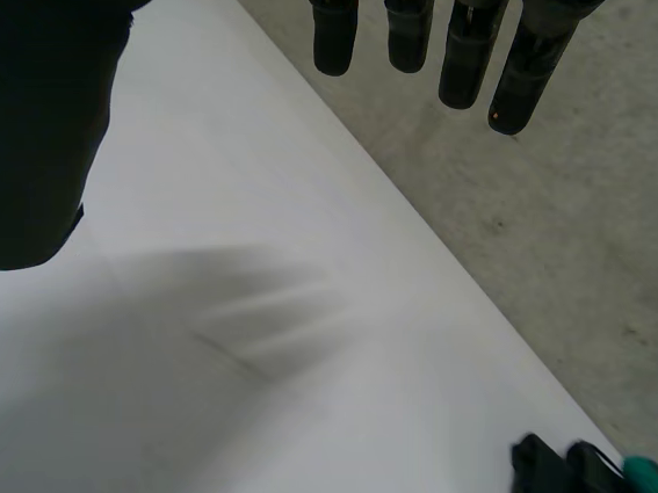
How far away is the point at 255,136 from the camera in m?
0.412

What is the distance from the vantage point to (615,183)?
56.7 centimetres

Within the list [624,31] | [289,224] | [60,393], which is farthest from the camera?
[624,31]

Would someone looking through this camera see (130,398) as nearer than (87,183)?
Yes

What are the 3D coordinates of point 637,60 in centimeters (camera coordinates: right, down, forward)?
(37.2, -22.4, 54.9)

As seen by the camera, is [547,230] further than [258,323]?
Yes

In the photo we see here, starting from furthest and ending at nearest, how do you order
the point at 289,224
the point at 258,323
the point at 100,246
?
1. the point at 289,224
2. the point at 258,323
3. the point at 100,246

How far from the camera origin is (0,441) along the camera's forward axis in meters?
0.125

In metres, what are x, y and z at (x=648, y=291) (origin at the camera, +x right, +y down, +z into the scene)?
(0.385, 0.054, 0.558)

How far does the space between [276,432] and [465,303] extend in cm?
38.0

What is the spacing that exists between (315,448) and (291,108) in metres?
0.451

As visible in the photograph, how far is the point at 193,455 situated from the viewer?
0.535ft

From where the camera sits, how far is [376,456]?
0.764 ft

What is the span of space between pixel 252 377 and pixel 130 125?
17.4 cm

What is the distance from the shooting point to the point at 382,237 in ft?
1.550

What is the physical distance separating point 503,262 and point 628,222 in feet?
0.508

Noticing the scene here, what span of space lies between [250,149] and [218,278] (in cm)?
17.4

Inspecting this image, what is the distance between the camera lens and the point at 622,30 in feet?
1.821

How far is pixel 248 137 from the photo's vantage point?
398 millimetres

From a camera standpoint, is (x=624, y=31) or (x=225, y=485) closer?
(x=225, y=485)

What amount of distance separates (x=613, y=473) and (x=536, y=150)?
15.82 inches

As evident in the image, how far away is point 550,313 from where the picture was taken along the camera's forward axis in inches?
24.00

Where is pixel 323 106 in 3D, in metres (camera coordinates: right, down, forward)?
(-0.009, -0.225, 0.727)
